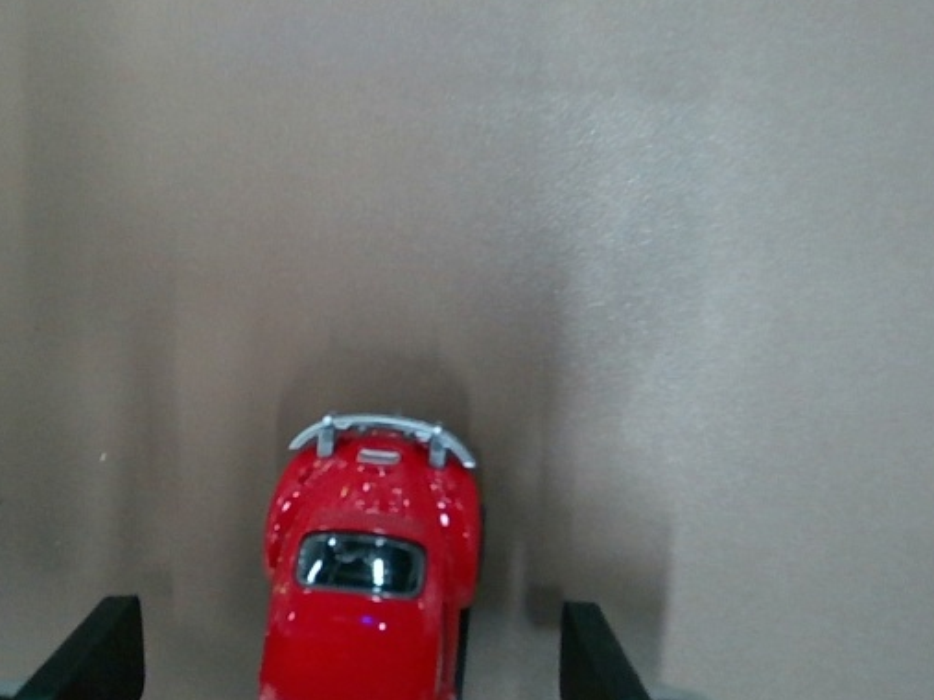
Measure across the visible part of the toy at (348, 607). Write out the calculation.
Real size ≈ 3.8 cm
Opposite edges: (271, 605), (466, 612)
Size in the image = √((466 - 271)² + (612 - 605)²) = 195 px
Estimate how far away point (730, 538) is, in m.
0.156
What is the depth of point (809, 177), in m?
0.147
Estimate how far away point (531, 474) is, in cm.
15.9
